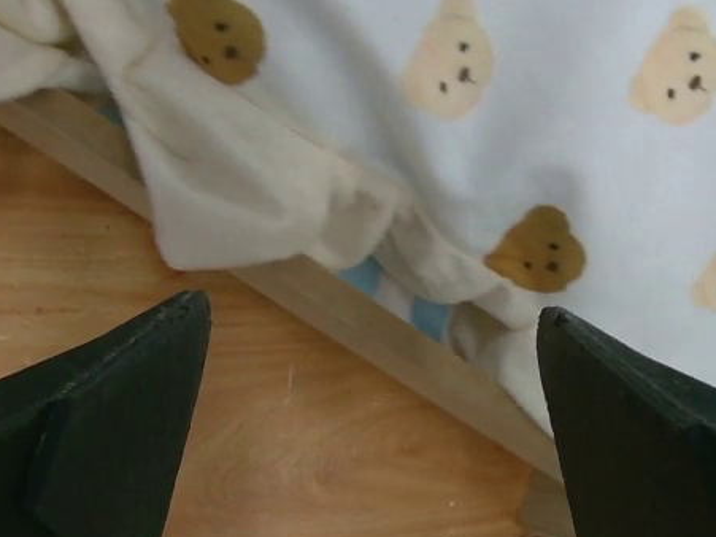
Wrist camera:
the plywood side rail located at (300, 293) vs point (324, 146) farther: plywood side rail located at (300, 293)
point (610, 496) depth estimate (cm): 10.1
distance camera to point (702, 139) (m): 0.213
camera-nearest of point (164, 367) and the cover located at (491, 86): point (164, 367)
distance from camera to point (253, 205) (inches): 7.8
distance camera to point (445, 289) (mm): 238
